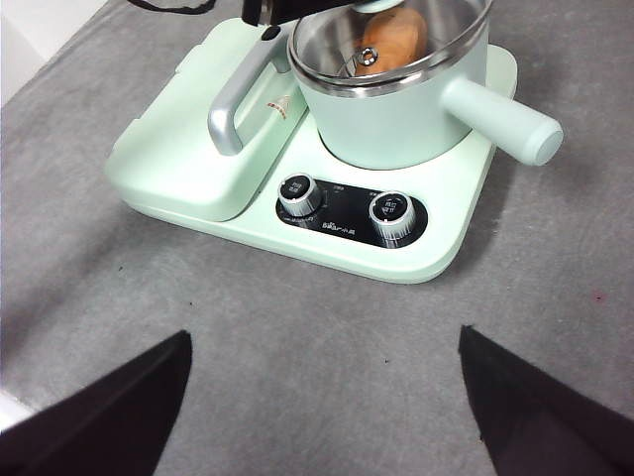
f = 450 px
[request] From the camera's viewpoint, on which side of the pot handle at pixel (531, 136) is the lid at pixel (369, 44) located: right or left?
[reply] left
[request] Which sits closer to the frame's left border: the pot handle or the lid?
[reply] the lid
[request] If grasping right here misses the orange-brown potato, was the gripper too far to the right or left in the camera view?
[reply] left
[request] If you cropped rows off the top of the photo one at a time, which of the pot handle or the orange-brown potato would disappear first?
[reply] the orange-brown potato
